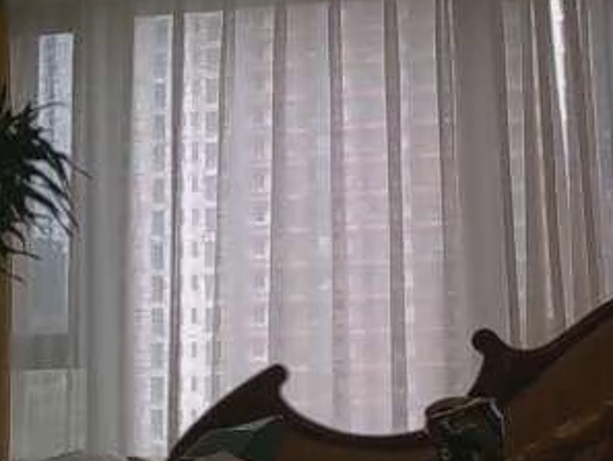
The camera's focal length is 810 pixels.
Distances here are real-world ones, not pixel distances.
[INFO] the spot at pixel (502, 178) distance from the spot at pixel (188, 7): 1.3 meters
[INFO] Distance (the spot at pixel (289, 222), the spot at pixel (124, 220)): 0.6 meters
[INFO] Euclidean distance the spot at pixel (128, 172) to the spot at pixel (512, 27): 1.4 meters
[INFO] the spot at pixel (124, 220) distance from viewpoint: 2.9 meters
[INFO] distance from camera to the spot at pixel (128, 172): 2.9 meters
